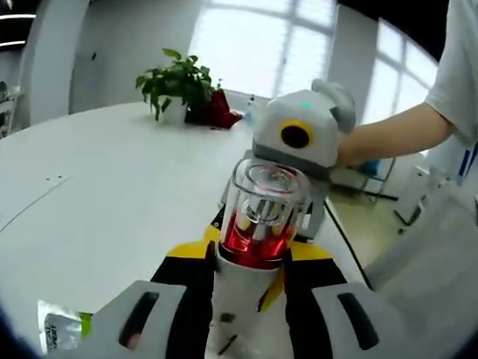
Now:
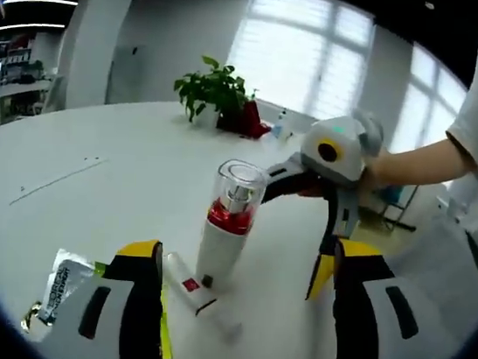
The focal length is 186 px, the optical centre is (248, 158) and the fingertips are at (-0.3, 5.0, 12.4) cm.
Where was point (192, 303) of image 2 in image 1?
[212, 347]
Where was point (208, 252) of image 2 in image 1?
[229, 291]
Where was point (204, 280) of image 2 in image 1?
[223, 318]
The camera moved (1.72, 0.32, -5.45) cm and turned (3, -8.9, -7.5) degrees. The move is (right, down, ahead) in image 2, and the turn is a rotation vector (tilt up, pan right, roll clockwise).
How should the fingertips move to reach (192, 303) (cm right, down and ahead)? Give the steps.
In image 1: (212, 347)
Lens distortion: too large to triangulate
Depth by eye ≈ 14.3 cm
Right of the camera ≈ -5.9 cm
Down from the camera ≈ 15.2 cm
Offset = (right, down, depth) − fingertips = (-5.9, 15.2, 14.3) − (-0.3, 5.0, 12.4) = (-5.6, 10.2, 1.9) cm
Between the fingers? no
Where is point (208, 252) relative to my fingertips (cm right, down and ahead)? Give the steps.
In image 1: (229, 291)
Lens distortion: too large to triangulate
Depth by eye ≈ 15.6 cm
Right of the camera ≈ -3.8 cm
Down from the camera ≈ 8.9 cm
Offset = (right, down, depth) − fingertips = (-3.8, 8.9, 15.6) − (-0.3, 5.0, 12.4) = (-3.5, 3.9, 3.2) cm
Between the fingers? no
